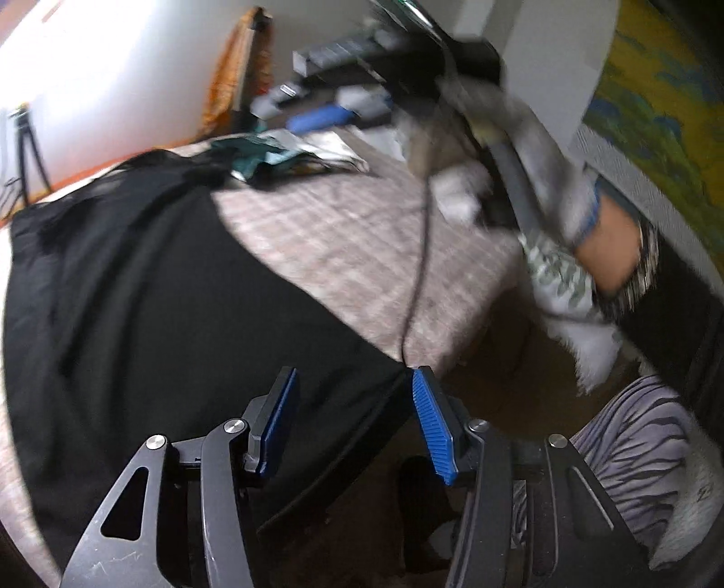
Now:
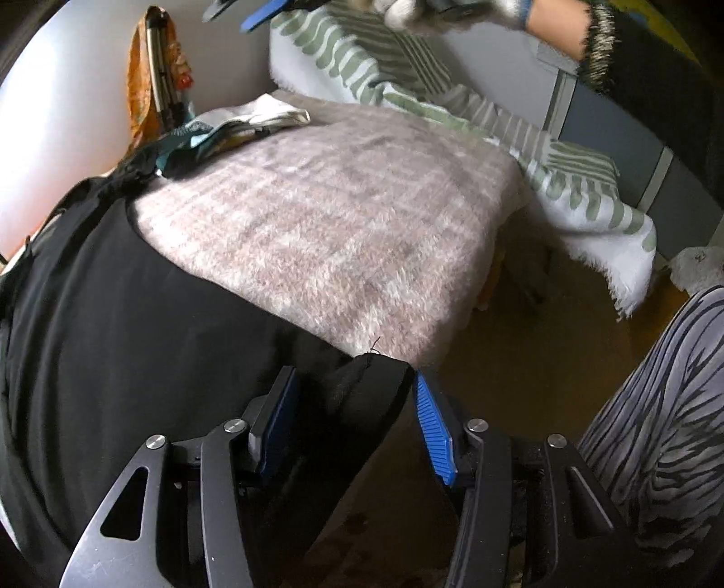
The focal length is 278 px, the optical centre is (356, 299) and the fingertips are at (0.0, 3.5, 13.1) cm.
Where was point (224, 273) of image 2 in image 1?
[307, 285]
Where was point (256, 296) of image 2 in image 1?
[332, 309]
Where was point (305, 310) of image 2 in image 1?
[364, 326]
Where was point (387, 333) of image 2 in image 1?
[413, 353]
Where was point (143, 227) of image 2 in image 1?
[227, 221]
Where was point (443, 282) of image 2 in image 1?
[450, 330]
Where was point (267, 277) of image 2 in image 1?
[340, 297]
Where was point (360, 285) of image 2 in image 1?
[400, 320]
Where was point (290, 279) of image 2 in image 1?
[355, 303]
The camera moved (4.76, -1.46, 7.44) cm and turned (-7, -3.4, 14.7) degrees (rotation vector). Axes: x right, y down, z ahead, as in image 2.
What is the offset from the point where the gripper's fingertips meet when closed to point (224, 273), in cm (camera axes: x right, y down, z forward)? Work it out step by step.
Match in image 1: (307, 285)
Lens distortion: too large to triangulate
Depth by eye: about 15.6 cm
Right of the camera: about -8.1 cm
Down from the camera: about -1.6 cm
From the fingertips = (right, down, depth) - fingertips = (-8.1, -1.6, 15.6) - (0.0, 3.5, 13.1) = (-8.1, -5.1, 2.5) cm
Between the fingers? no
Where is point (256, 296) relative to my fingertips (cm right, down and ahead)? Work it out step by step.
Match in image 1: (332, 309)
Lens distortion: small
Without the rotation = (332, 309) rotated by (7, 3.4, -14.7) degrees = (347, 279)
Disparity in x = 347 - 256 = 91 px
Pixels from centre = 347 - 356 = -9 px
Depth = (focal length * move right - pixels from centre * move ahead) / disparity = (278 * 4.76 - (-9) * 7.44) / 91 = (1323.28 - (-66.96)) / 91 = 1390.24 / 91 = 15.3 cm
Right of the camera: about -5.8 cm
Down from the camera: about -0.1 cm
From the fingertips = (right, down, depth) - fingertips = (-5.8, -0.1, 15.3) - (0.0, 3.5, 13.1) = (-5.8, -3.6, 2.2) cm
Between the fingers? no
